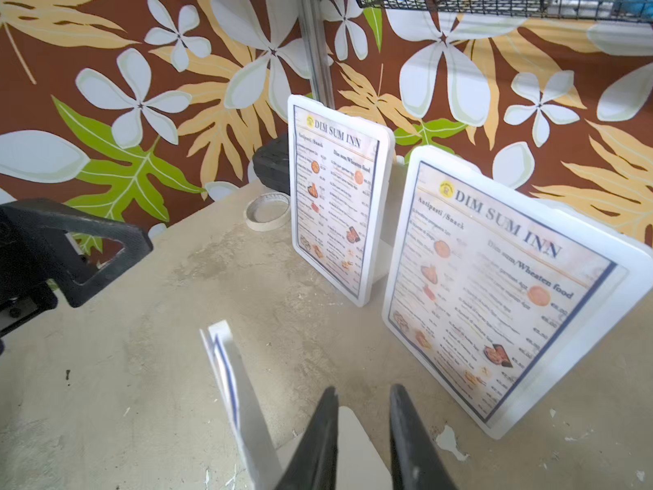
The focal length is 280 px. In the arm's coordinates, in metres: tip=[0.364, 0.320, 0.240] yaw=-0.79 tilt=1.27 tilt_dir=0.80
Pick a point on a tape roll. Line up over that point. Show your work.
Tape roll: pixel (266, 225)
Spot straight below the gripper: below the picture
Gap right in the picture ≈ -0.189 m
Gap up in the picture ≈ 0.343 m
Picture right, in the arm's axes = (cos(yaw), sin(yaw)) = (cos(-0.79), sin(-0.79)) = (0.704, -0.710)
Picture up, in the arm's axes = (-sin(yaw), cos(yaw)) = (0.710, 0.704)
Move = gap right × picture right + gap up × picture up = -0.189 × (0.704, -0.710) + 0.343 × (0.710, 0.704) = (0.110, 0.376) m
Target = tip + move = (0.364, 0.320) + (0.110, 0.376) = (0.474, 0.696) m
Length of the move = √(0.110² + 0.376²) = 0.392 m
Lined up already (within 0.02 m)? 0.392 ≥ 0.02, so no
